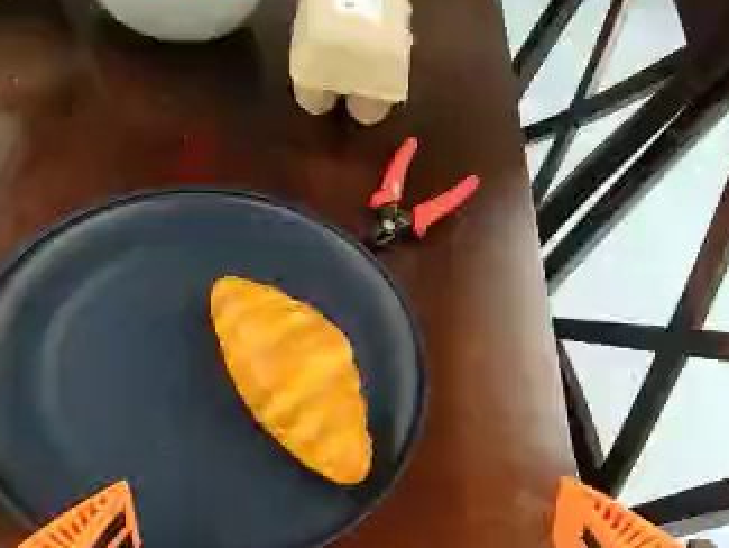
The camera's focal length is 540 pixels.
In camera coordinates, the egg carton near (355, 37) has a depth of 457 mm.
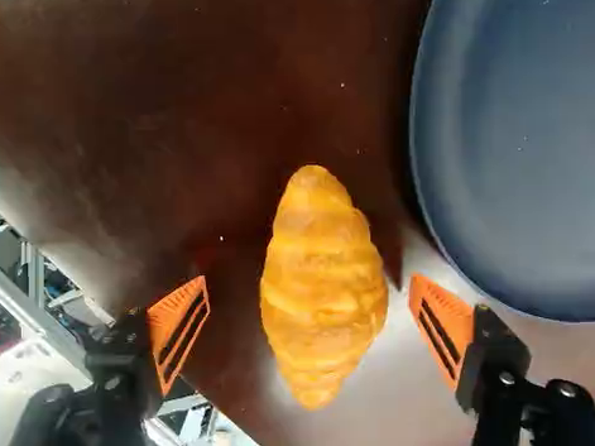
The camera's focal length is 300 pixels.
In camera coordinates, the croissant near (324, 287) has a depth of 140 mm.
